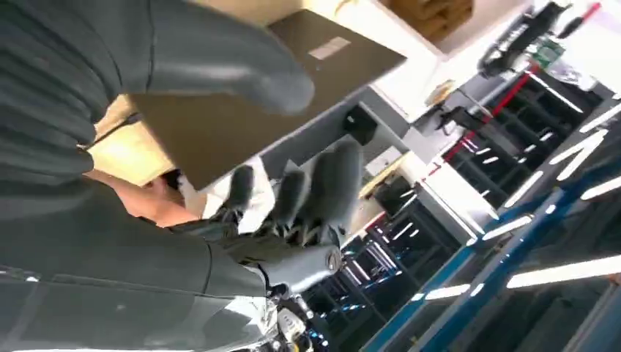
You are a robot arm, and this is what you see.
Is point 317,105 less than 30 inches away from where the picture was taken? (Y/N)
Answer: Y
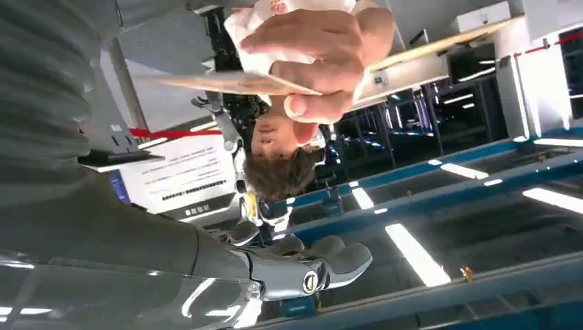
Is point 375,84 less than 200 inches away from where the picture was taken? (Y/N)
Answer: Y
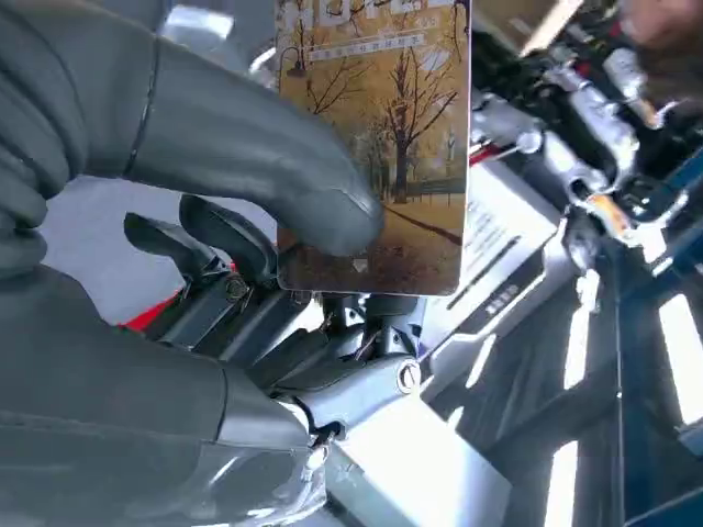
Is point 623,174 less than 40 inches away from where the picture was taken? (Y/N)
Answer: N
